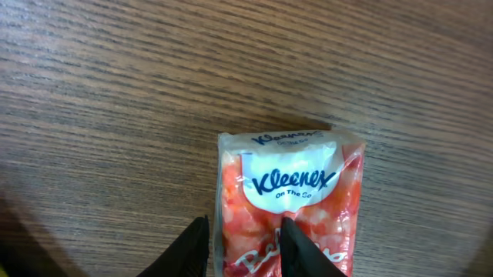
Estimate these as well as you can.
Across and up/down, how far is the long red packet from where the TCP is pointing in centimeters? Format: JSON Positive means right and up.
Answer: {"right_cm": 1.5, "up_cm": 2.8}
